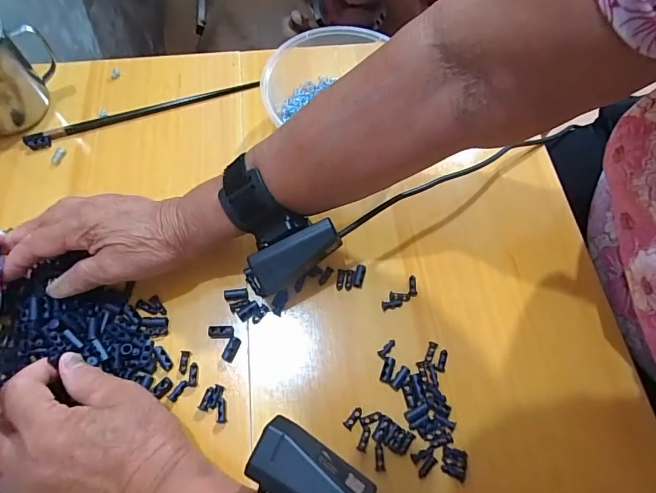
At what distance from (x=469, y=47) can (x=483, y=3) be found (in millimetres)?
21

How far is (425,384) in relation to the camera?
0.314 meters

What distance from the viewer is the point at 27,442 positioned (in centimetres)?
23.9

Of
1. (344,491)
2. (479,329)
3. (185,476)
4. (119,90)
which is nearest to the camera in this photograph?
(344,491)

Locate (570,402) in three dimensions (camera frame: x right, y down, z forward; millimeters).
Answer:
(178, 114, 309)

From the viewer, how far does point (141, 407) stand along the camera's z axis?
26.6 centimetres

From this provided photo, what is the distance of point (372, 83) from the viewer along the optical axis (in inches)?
9.95

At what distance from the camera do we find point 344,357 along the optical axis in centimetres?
32.4

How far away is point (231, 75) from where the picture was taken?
1.526ft

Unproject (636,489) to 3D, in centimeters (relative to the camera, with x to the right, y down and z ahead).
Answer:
(20.9, 16.5, 28.6)

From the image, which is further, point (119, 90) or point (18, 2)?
point (18, 2)

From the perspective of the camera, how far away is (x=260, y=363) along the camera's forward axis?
32.1 cm

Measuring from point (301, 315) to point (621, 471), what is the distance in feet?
0.821

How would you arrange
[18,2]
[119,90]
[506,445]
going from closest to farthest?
[506,445], [119,90], [18,2]

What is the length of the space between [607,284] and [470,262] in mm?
119

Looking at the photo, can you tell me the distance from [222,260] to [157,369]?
0.313 ft

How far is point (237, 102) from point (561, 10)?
1.046 ft

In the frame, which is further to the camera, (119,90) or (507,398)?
(119,90)

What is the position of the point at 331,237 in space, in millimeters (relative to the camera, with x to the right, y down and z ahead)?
(3, -7, 311)

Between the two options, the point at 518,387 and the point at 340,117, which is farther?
the point at 518,387

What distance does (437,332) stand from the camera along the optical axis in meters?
0.332

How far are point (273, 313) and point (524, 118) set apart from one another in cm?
22.4

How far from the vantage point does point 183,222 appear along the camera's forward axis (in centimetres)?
30.4
